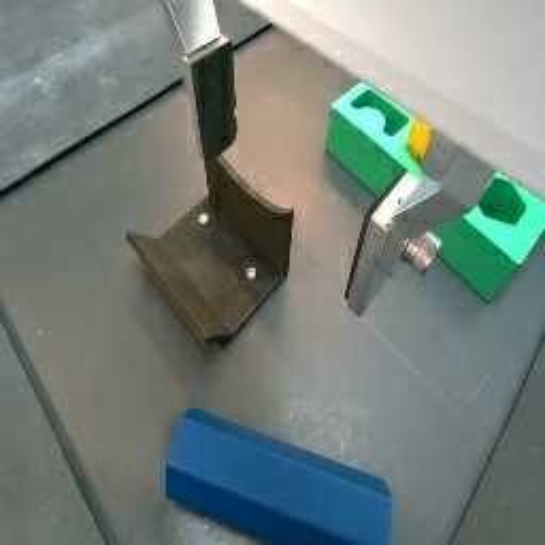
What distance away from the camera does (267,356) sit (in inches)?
12.05

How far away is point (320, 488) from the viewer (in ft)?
0.716

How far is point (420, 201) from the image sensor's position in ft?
0.324

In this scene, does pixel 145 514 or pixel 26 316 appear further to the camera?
pixel 26 316

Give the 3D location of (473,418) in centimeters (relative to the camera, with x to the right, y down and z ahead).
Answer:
(17.8, 9.4, 28.3)

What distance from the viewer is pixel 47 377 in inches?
11.59

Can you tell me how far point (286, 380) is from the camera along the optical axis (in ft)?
0.972

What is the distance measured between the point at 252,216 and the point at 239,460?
6.81 inches

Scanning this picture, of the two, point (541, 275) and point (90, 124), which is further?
point (90, 124)

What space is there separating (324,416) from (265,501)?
0.087 m

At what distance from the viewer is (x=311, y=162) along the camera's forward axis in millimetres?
419

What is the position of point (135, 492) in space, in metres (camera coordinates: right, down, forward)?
(-0.102, 0.128, 0.256)

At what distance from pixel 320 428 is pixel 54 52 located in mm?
450

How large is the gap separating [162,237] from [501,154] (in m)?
0.333

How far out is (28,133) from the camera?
39.5 cm

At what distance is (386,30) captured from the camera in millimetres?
67

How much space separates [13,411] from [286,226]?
0.808 ft

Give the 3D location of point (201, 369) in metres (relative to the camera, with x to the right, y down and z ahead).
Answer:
(-0.059, 0.066, 0.300)

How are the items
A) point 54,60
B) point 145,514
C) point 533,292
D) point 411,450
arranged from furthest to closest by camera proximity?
point 54,60 → point 533,292 → point 411,450 → point 145,514

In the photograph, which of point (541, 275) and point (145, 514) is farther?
point (541, 275)

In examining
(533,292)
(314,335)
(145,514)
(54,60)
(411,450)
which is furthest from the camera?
(54,60)

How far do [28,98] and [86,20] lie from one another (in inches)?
4.19

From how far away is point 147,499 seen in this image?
25.4 centimetres
